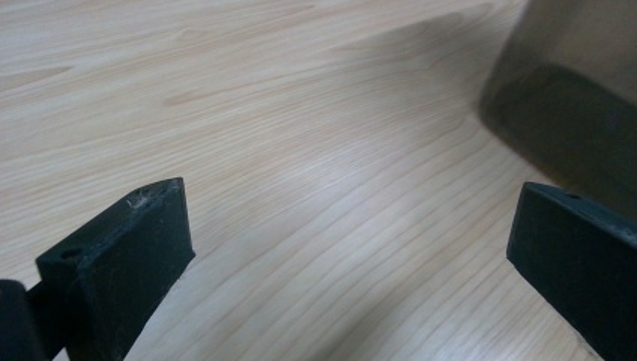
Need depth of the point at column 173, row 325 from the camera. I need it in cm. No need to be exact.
12 centimetres
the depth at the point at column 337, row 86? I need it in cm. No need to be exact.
21 centimetres
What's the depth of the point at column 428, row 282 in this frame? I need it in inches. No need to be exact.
5 inches
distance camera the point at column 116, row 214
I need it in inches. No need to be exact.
3 inches
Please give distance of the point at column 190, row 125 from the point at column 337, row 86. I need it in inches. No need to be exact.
4 inches
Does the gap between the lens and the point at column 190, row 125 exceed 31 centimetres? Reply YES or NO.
NO
